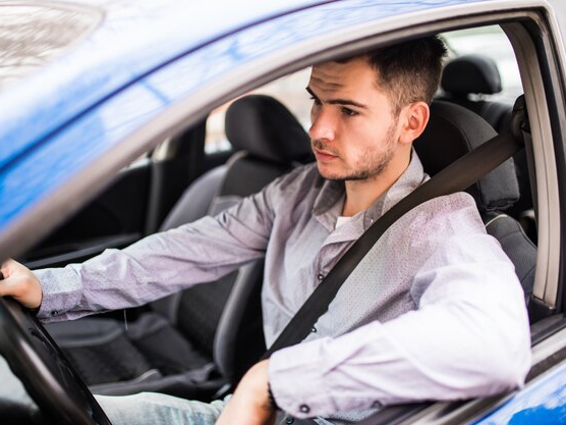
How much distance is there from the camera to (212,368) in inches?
93.4

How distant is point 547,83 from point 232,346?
56.7 inches

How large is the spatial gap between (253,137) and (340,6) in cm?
168

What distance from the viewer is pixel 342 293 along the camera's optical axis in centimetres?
147

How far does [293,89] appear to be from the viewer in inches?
214

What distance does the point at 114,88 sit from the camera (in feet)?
2.67

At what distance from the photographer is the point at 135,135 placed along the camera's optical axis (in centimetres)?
80

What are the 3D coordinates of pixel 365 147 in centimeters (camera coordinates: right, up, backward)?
(19, 15, -144)

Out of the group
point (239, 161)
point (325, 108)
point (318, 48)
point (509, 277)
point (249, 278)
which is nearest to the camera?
point (318, 48)

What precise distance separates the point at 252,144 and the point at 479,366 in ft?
5.92

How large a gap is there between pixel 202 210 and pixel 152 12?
200cm

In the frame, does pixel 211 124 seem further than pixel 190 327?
Yes

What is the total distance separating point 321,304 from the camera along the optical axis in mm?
1486

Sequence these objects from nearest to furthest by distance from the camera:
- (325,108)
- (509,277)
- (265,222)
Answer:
(509,277), (325,108), (265,222)

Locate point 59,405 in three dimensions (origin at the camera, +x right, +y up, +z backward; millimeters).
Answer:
(-357, -307, -1020)

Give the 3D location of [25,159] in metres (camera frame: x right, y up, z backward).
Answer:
(-0.31, 0.06, -0.77)

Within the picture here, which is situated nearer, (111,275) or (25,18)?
(25,18)

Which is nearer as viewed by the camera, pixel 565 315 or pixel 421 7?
pixel 421 7

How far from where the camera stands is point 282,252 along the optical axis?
69.4 inches

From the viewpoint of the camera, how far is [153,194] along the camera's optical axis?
3.44 m

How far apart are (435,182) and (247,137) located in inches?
50.8

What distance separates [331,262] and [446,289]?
1.59 ft

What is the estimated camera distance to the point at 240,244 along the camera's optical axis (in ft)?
6.05
